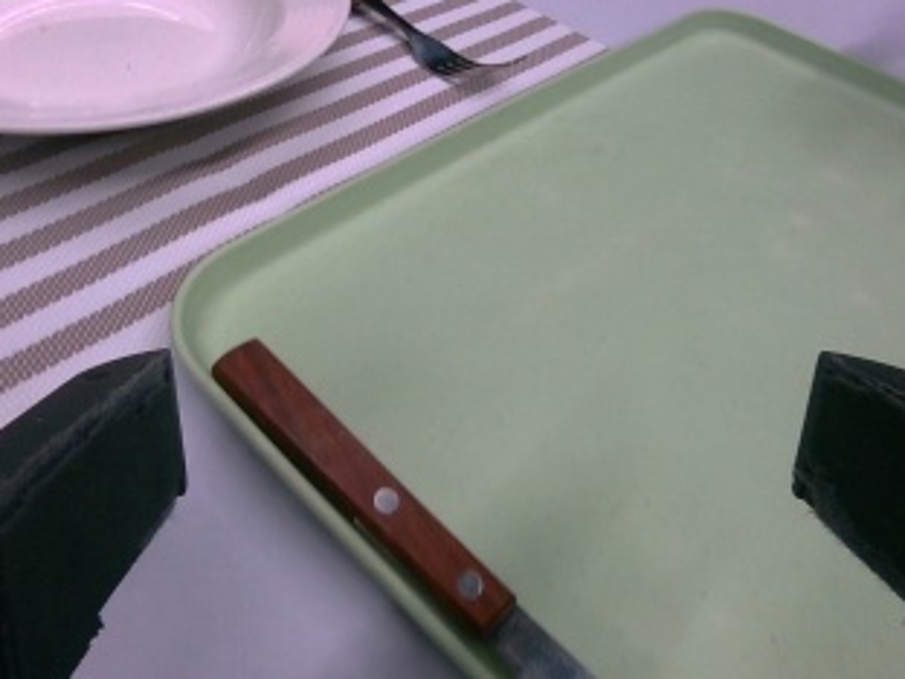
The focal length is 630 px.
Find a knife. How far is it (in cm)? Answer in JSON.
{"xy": [306, 430], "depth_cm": 15.8}
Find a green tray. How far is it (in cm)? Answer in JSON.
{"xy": [558, 303], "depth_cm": 21.1}
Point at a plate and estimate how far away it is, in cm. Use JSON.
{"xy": [36, 59], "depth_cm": 26.0}
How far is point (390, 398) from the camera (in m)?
0.179
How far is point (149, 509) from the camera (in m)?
0.077
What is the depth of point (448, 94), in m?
0.292
